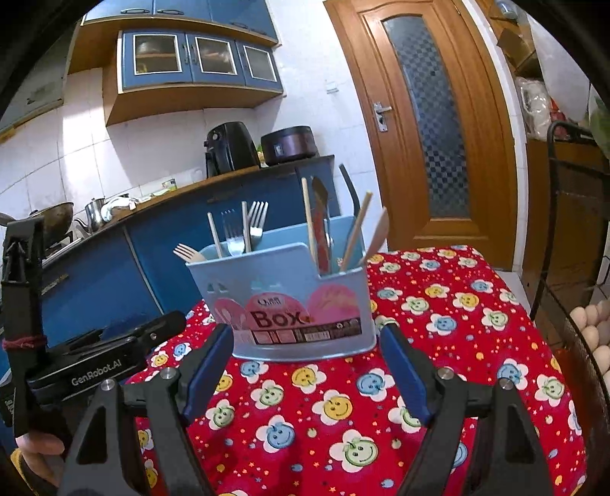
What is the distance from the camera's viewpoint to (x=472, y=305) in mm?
252

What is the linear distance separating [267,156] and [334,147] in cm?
43.6

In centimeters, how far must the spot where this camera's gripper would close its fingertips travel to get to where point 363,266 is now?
10.3

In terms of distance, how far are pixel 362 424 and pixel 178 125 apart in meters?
1.49

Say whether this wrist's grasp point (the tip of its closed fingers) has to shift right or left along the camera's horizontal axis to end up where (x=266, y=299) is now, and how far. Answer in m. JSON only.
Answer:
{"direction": "left", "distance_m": 0.040}

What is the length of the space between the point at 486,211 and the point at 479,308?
1181 mm

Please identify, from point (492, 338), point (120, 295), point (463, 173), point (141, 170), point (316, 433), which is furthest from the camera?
point (463, 173)

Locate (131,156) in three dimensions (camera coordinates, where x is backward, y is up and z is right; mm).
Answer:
(-830, 541, -869)

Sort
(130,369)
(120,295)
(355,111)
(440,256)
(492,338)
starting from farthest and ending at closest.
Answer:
(355,111), (120,295), (440,256), (492,338), (130,369)

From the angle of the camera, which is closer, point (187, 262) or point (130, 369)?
point (130, 369)

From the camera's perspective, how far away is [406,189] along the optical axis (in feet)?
4.05

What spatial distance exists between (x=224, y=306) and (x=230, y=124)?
1.05 metres

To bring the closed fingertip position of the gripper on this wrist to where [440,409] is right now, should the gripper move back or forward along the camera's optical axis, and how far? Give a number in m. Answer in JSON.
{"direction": "back", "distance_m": 0.074}

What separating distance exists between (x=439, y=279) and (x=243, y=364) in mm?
316

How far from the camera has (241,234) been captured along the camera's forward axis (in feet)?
0.91

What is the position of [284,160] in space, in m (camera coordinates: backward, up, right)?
(-1.226, 0.595, -0.121)

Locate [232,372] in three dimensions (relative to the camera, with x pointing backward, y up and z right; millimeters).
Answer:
(-265, -136, -93)

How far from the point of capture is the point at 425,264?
0.38m

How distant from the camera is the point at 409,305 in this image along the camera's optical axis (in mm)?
299

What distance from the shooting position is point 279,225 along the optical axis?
1.04 m

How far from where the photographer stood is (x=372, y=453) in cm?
13.8

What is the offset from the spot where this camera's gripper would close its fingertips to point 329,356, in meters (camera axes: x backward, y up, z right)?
(-0.126, -0.069, 0.026)

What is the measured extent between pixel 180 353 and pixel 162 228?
0.44 m

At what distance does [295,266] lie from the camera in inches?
8.25

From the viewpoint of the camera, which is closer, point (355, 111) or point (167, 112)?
point (167, 112)

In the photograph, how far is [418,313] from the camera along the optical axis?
0.914 ft

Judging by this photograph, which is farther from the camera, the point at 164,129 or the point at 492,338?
the point at 164,129
